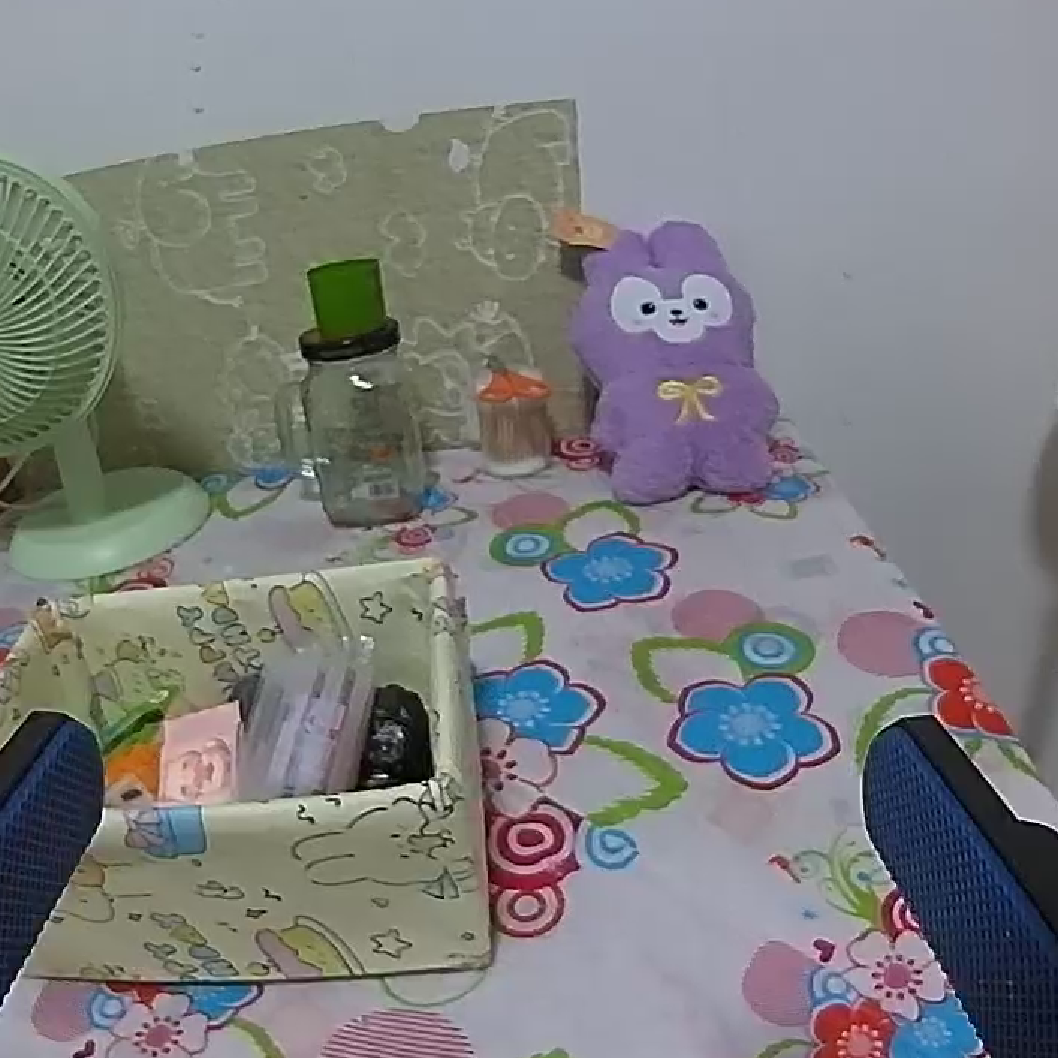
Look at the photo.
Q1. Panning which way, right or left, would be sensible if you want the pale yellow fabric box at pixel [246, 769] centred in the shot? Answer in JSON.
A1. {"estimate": "left"}

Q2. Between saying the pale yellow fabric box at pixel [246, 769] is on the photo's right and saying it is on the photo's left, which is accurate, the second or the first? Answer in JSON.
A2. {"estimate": "the second"}

